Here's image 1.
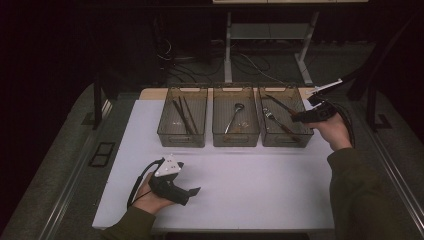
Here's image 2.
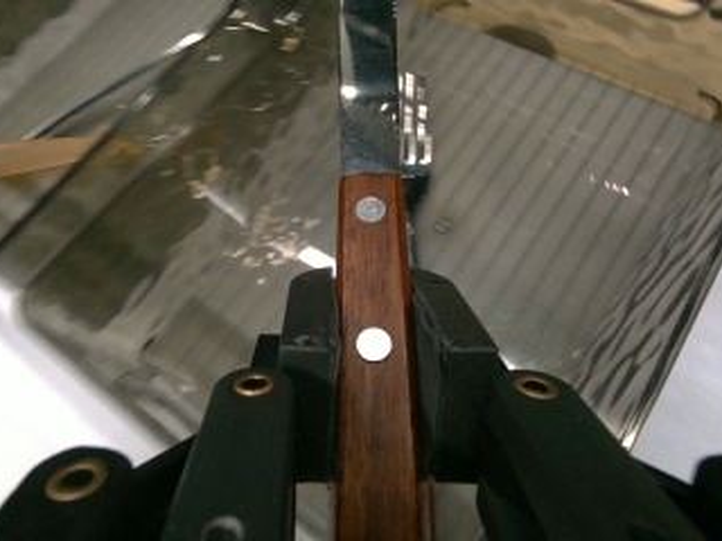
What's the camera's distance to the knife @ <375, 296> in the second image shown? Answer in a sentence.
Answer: The knife @ <375, 296> in the second image shown is at a depth of 9.1 centimetres.
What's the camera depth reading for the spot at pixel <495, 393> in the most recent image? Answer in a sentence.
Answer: The photo places the spot at pixel <495, 393> in the most recent image at a depth of 7.0 centimetres.
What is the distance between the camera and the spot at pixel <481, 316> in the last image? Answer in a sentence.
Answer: The camera's distance to the spot at pixel <481, 316> in the last image comes out to 20.6 centimetres.
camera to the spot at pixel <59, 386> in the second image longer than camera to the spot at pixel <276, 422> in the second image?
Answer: Yep
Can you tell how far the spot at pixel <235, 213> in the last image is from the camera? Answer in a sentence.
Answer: The range from the camera to the spot at pixel <235, 213> in the last image is 22.8 centimetres.
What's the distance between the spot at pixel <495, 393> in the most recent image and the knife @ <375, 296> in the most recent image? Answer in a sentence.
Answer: The vector from the spot at pixel <495, 393> in the most recent image to the knife @ <375, 296> in the most recent image has a length of 2.9 centimetres.
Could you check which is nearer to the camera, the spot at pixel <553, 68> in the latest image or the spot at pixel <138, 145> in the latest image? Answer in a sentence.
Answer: Comparing how far the spot at pixel <553, 68> in the latest image and the spot at pixel <138, 145> in the latest image are from the camera, the nearer is the spot at pixel <138, 145> in the latest image.
